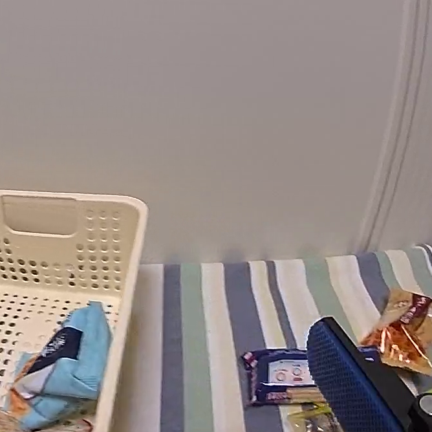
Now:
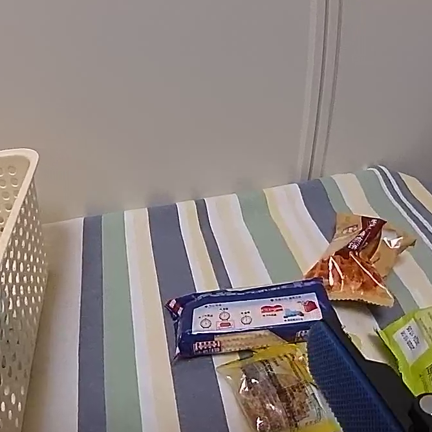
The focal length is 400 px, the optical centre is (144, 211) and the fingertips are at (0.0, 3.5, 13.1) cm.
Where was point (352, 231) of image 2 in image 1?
[402, 306]
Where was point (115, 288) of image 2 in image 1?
[193, 335]
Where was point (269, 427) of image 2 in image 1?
out of view
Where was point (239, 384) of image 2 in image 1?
[305, 431]
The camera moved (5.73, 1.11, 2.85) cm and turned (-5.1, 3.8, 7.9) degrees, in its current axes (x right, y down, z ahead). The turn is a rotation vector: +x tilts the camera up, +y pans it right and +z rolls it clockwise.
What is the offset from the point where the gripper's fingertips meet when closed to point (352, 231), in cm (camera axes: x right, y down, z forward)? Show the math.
Match in image 1: (402, 306)
Lens distortion: too large to triangulate
Depth ~ 31.2 cm
Right of the camera ~ 17.9 cm
Down from the camera ~ 1.8 cm
Offset = (right, down, depth) - fingertips = (17.9, 1.8, 31.2) - (0.0, 3.5, 13.1) = (17.9, -1.7, 18.1) cm
Between the fingers? no
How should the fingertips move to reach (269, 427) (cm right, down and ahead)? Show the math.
Match in image 1: out of view, so can't triangulate
Depth ~ 19.9 cm
Right of the camera ~ 7.2 cm
Down from the camera ~ 12.5 cm
Offset = (right, down, depth) - fingertips = (7.2, 12.5, 19.9) - (0.0, 3.5, 13.1) = (7.2, 9.0, 6.8) cm
Between the fingers? no
